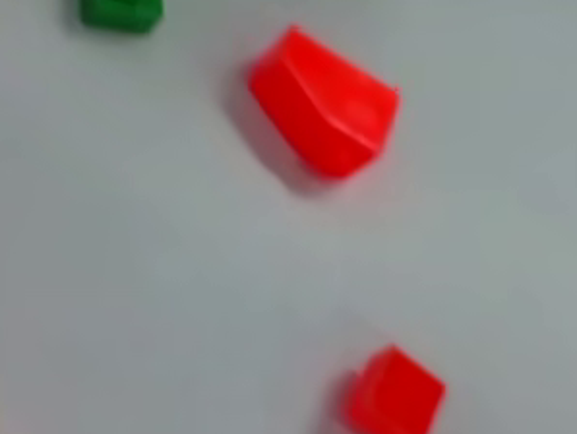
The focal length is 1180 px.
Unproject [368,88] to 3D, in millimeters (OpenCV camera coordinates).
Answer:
(18, -29, 268)

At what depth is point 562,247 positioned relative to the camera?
0.30 m

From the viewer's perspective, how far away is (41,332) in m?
0.22

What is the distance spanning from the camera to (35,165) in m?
0.24

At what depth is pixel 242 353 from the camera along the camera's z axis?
243mm

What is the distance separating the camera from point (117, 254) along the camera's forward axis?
23.8 centimetres

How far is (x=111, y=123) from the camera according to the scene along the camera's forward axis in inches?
9.81

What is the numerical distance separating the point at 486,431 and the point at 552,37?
0.397 feet

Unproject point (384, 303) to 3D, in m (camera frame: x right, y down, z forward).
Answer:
(0.022, 0.019, 0.266)

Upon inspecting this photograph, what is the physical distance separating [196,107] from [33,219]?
0.161 ft

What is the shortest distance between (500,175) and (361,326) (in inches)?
2.55

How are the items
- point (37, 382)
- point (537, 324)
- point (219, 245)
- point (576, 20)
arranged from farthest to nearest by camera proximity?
1. point (576, 20)
2. point (537, 324)
3. point (219, 245)
4. point (37, 382)

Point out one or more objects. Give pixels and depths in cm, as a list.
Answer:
- small red cube (394,398): 24.2 cm
- red wedge (322,101): 26.1 cm

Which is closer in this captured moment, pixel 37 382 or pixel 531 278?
pixel 37 382

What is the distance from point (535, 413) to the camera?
27.5 centimetres

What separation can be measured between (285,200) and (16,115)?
0.06 m

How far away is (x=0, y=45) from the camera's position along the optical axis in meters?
0.24

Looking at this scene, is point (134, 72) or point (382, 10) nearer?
point (134, 72)
